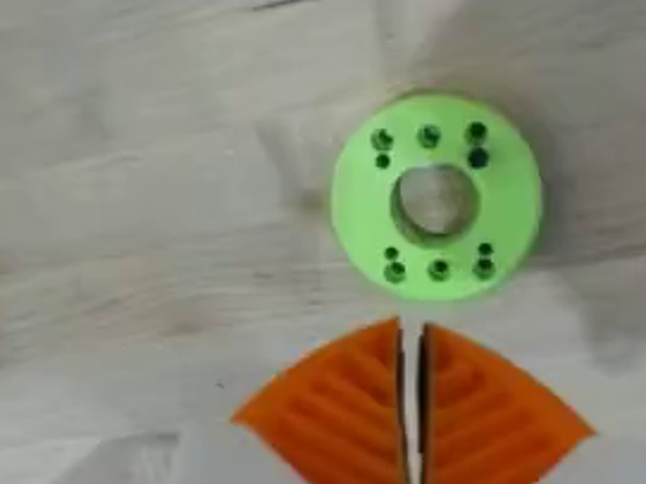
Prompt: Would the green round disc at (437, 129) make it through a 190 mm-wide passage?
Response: yes

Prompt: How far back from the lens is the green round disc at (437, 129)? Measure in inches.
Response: ~14.1 in

